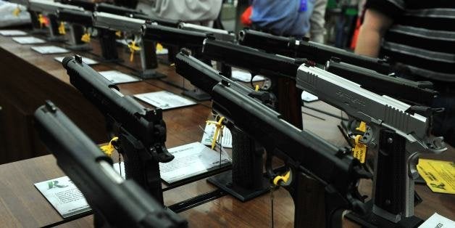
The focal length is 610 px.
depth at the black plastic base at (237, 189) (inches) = 32.0
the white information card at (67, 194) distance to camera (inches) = 30.8
